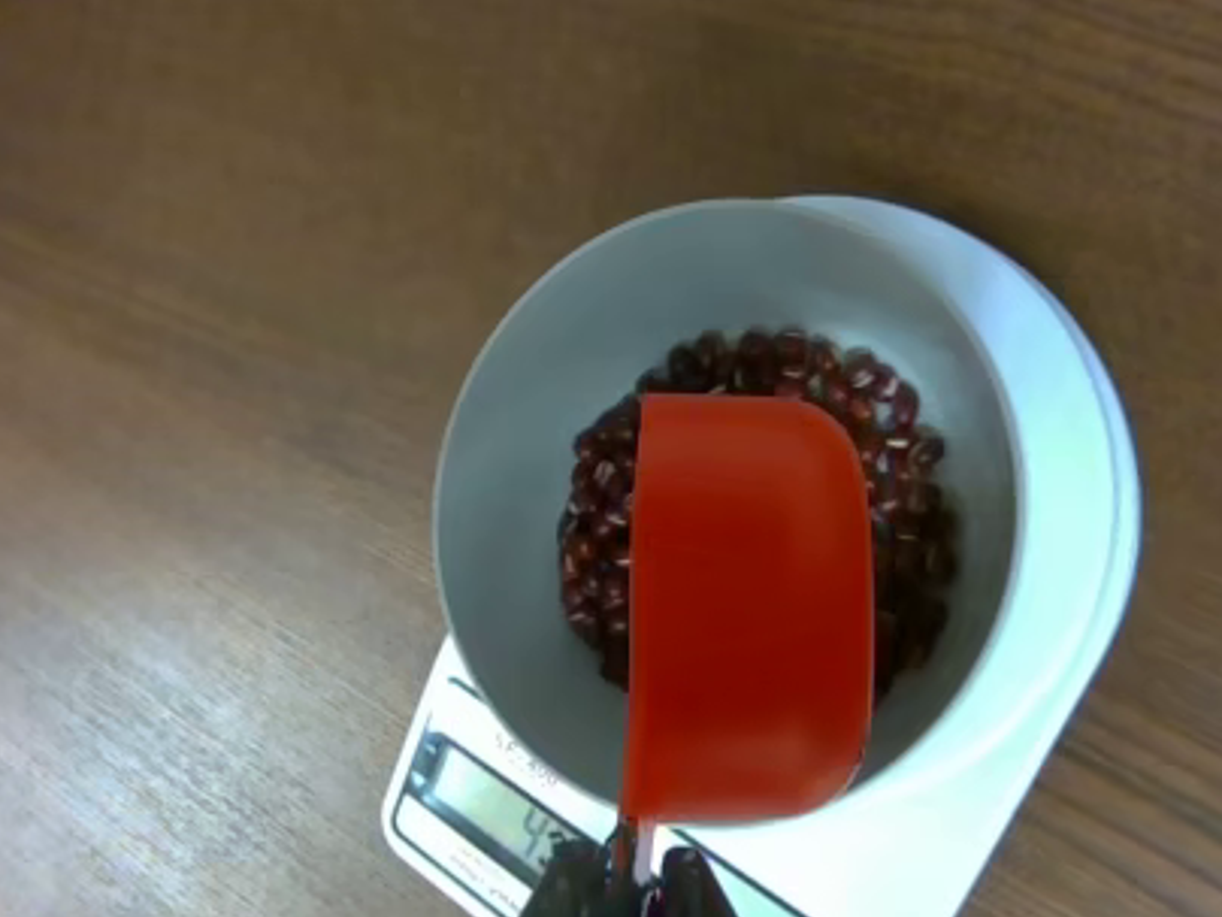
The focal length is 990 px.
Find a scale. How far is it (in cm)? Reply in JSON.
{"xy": [845, 879], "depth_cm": 23.3}
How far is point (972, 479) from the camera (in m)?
0.200
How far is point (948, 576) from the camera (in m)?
0.205
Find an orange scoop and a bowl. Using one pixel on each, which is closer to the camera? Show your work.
Orange scoop: at (751, 688), depth ~ 9.4 cm
Bowl: at (730, 264), depth ~ 20.7 cm
Comparison: 9.4 < 20.7
Closer to the camera: orange scoop
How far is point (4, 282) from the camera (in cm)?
41.2
